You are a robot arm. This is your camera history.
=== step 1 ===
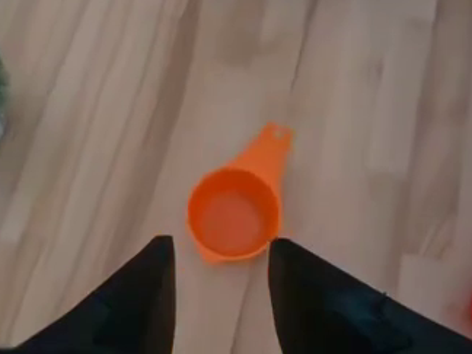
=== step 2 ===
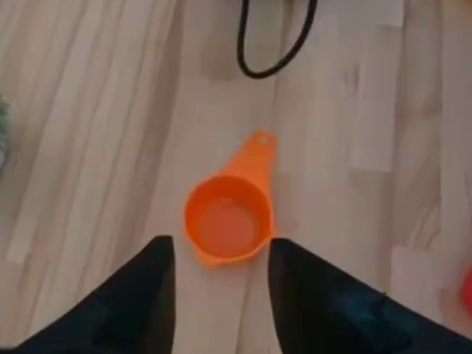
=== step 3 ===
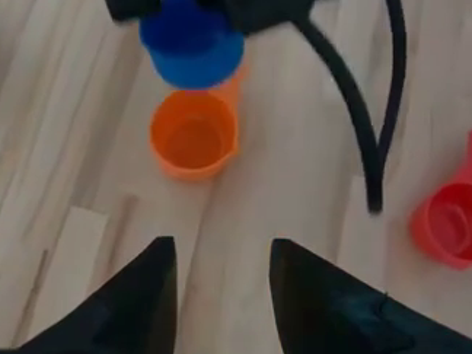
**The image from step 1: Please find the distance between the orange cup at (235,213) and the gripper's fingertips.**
about 358 mm

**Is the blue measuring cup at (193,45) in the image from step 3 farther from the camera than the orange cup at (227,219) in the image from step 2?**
nope

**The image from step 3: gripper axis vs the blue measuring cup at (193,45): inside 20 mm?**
nope

